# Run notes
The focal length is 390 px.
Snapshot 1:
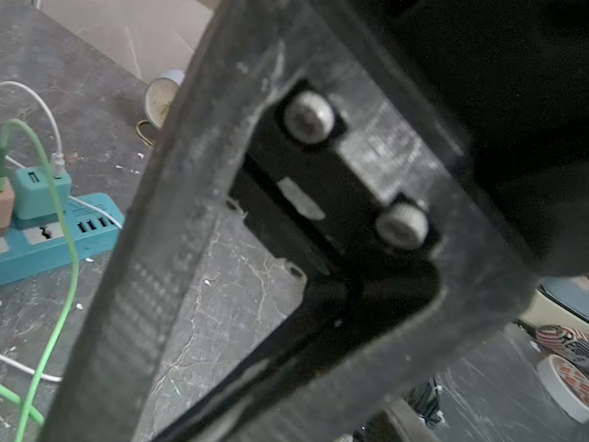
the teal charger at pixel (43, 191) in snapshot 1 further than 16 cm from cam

yes

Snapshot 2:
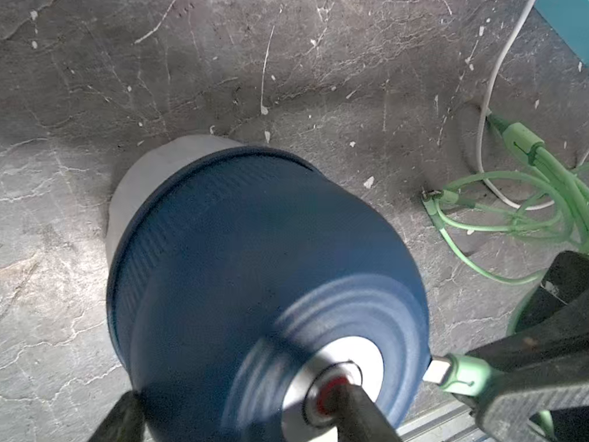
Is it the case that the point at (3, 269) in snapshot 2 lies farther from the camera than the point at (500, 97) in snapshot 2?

no

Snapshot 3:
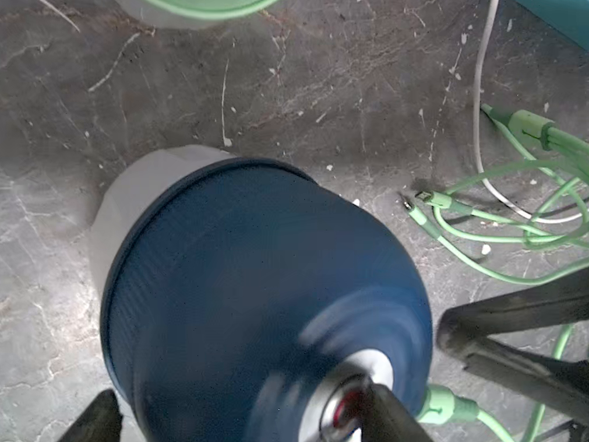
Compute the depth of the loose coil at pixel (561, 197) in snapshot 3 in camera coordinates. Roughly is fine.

about 31 cm

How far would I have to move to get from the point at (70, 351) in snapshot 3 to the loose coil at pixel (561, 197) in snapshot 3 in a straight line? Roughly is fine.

about 33 cm

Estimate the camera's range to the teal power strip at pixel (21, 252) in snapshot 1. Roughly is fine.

about 30 cm

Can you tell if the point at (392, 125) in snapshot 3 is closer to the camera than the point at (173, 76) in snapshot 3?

no

